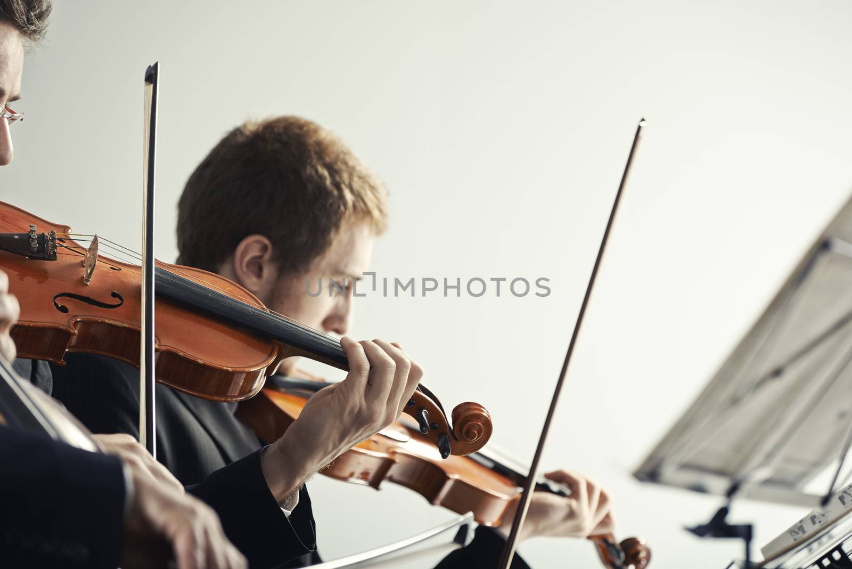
The depth of the violin body at pixel column 393, row 459 is 5ft.
For the violin scroll at pixel column 441, row 429 versus the violin body at pixel column 393, row 459, the larger object is the violin body.
Along the camera's viewing axis, the violin scroll at pixel column 441, row 429 is 4ft out.
